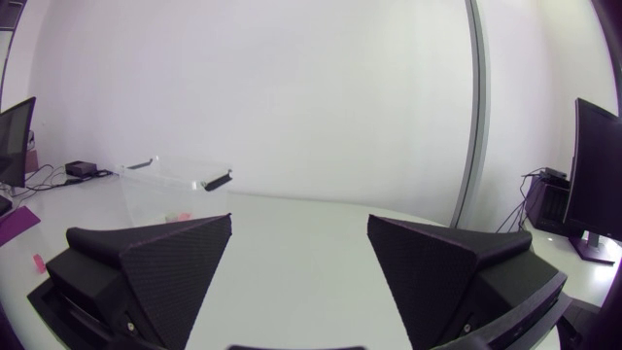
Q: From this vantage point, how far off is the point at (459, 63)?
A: 71.5 centimeters
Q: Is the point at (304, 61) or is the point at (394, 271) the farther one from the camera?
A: the point at (304, 61)
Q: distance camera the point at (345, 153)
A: 80.8 centimeters
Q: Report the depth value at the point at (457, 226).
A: 61.7 centimeters
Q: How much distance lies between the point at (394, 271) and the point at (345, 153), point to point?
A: 74.8 centimeters
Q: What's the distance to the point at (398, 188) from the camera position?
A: 83.2 centimeters
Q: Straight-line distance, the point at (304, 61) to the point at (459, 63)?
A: 68.3 centimeters
